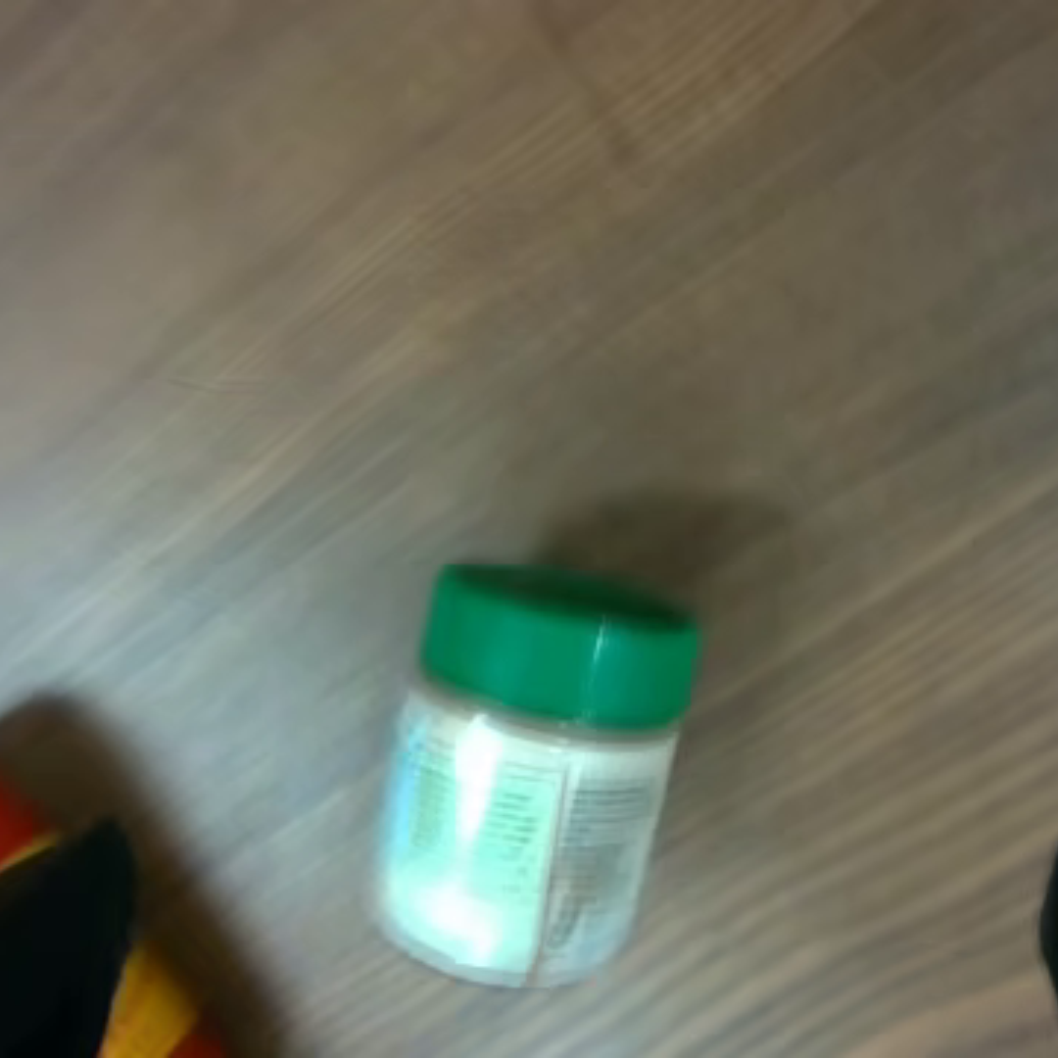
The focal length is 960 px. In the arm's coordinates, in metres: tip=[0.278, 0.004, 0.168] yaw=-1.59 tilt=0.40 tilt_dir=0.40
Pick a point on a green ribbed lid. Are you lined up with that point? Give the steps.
Green ribbed lid: at (553, 642)
Spot straight below the gripper: (685, 645)
Error right in the picture: about -0.026 m
Error up in the picture: about 0.003 m
Picture right, in the arm's axes = (cos(yaw), sin(yaw)) = (cos(-1.59), sin(-1.59)) = (-0.019, -1.000)
Picture up, in the arm's axes = (-sin(yaw), cos(yaw)) = (1.000, -0.019)
Move = error right * picture right + error up * picture up = -0.026 * (-0.019, -1.000) + 0.003 * (1.000, -0.019) = (0.003, 0.026) m
Goal = tip + move = (0.278, 0.004) + (0.003, 0.026) = (0.281, 0.030) m
Distance to move = sqrt(0.003^2 + 0.026^2) = 0.026 m
Lined up (within 0.02 m)? 0.026 >= 0.02, so no
